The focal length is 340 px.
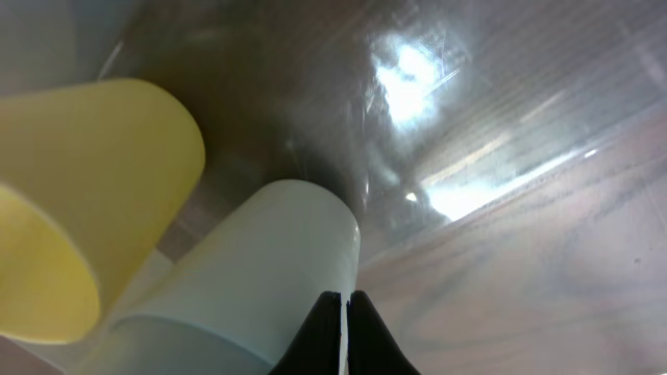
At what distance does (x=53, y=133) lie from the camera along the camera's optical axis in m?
0.09

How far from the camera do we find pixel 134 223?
0.335 feet

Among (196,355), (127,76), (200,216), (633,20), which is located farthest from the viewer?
(200,216)

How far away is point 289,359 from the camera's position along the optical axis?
0.06 m

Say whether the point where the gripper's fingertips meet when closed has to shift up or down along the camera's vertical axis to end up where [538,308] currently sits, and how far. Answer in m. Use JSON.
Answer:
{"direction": "down", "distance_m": 0.034}

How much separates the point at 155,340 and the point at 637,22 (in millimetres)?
174

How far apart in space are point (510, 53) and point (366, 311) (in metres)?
0.11

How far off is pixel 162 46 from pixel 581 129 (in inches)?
6.89

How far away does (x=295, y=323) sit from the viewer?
9.0 cm

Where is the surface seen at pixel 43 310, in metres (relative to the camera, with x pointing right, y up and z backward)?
(-0.098, -0.041, -0.112)

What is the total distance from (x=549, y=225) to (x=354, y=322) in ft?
0.43

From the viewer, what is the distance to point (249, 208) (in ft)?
0.43

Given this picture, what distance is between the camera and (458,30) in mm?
122

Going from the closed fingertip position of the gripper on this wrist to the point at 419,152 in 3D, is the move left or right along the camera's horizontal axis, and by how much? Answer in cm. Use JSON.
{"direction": "right", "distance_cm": 3.8}

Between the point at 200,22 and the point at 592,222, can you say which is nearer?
the point at 200,22

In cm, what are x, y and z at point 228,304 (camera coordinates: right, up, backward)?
(-2.7, -3.0, -8.6)

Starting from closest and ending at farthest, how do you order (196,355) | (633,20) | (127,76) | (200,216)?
(196,355), (633,20), (127,76), (200,216)

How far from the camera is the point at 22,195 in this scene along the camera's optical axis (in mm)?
74

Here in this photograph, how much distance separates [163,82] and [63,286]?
8.9 cm

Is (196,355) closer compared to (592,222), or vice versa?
(196,355)

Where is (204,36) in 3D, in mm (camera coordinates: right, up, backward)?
(-53, 61, -136)

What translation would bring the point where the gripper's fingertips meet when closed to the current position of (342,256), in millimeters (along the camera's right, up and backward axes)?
(3, 7, -37)

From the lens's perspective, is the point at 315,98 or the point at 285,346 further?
the point at 315,98

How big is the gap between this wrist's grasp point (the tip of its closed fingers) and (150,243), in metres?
0.07

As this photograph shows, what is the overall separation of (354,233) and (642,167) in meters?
0.12

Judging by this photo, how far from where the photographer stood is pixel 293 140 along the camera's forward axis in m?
0.15

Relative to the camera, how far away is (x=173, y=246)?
0.674ft
